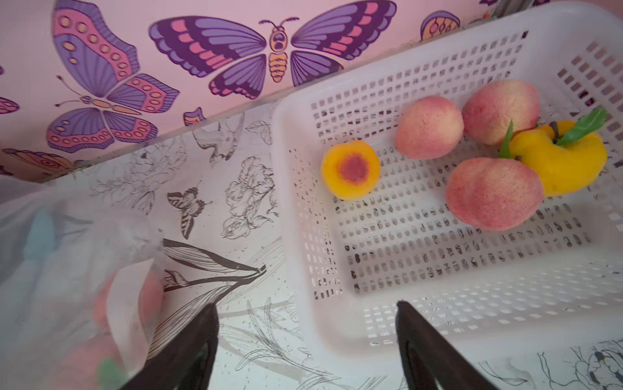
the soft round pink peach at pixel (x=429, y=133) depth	24.8 cm
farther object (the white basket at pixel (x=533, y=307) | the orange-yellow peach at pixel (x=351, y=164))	the orange-yellow peach
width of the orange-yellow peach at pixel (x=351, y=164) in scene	6.9 cm
